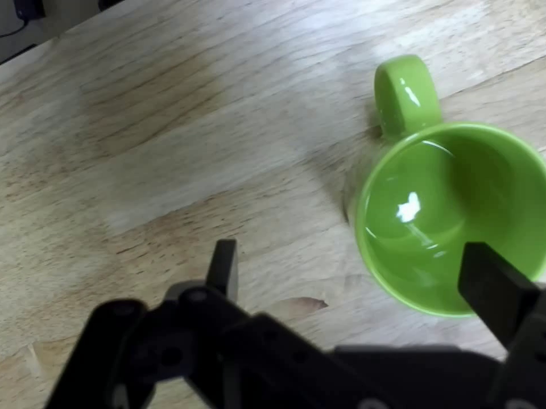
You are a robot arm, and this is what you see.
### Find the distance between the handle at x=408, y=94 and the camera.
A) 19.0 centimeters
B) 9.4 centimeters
A

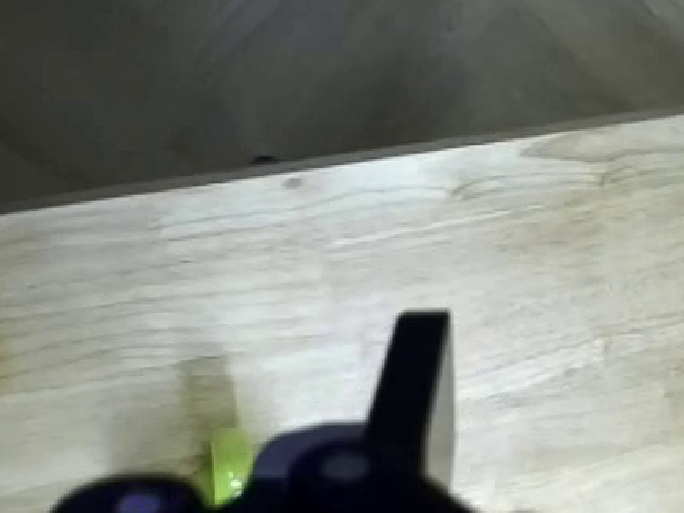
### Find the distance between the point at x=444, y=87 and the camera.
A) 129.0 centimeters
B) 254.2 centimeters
A

